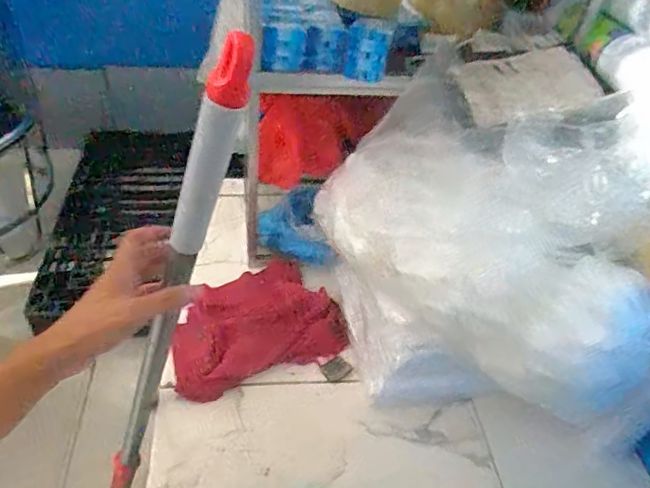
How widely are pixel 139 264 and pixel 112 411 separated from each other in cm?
137.2

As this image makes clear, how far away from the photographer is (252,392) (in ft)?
2.233

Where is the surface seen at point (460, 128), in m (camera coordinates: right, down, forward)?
(0.144, -0.123, 0.565)

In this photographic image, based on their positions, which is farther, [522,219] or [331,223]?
[331,223]

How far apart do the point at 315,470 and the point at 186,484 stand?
0.148 meters

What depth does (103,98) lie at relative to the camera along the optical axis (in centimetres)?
197.3

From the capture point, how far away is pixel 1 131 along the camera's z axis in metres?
1.601

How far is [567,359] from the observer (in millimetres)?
496

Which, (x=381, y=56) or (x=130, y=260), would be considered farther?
(x=381, y=56)

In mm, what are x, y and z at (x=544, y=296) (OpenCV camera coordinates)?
(201, 48, 486)

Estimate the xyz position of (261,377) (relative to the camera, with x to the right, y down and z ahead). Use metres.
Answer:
(-0.085, 0.178, 0.694)

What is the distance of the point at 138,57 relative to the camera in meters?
1.833

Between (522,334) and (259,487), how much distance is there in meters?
0.337

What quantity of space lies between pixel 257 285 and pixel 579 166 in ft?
1.577

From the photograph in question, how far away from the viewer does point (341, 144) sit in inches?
28.66

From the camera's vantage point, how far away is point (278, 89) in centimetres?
65.5

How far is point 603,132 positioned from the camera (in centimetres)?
47.8

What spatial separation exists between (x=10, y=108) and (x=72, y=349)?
4.960 feet

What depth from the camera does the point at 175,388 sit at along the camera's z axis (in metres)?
0.669

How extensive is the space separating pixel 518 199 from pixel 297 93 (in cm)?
31.5

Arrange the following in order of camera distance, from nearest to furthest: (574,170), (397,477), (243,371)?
(574,170), (397,477), (243,371)

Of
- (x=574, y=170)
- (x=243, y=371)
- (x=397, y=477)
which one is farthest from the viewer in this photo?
(x=243, y=371)

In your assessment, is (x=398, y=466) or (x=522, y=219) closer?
(x=522, y=219)
